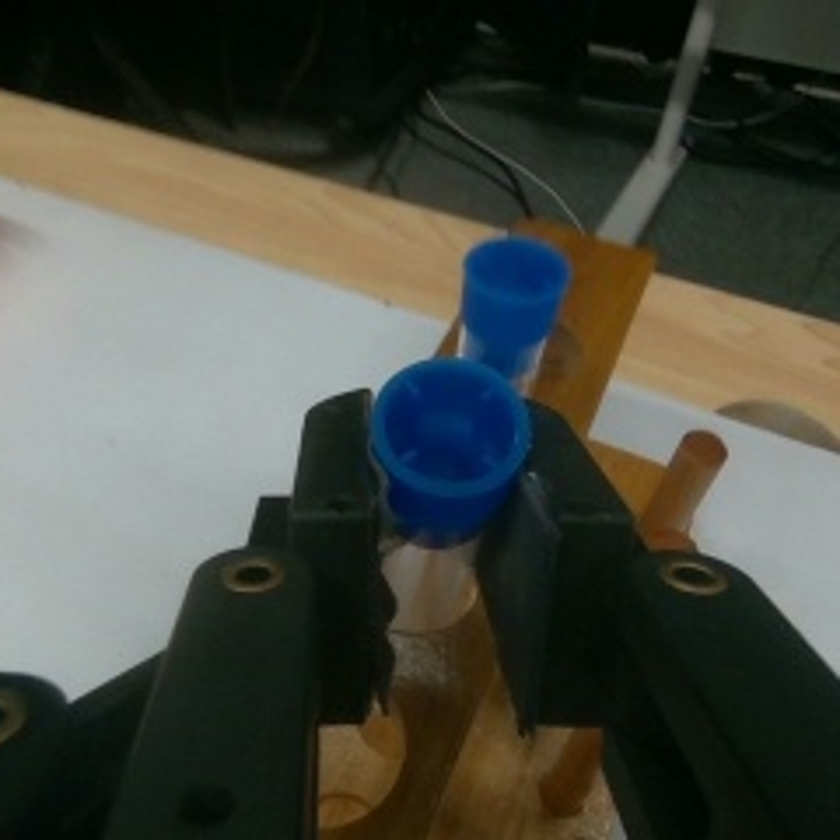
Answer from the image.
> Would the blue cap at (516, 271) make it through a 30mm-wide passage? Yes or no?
yes
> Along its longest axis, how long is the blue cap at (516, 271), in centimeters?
2.1cm
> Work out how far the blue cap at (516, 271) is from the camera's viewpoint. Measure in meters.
0.119m
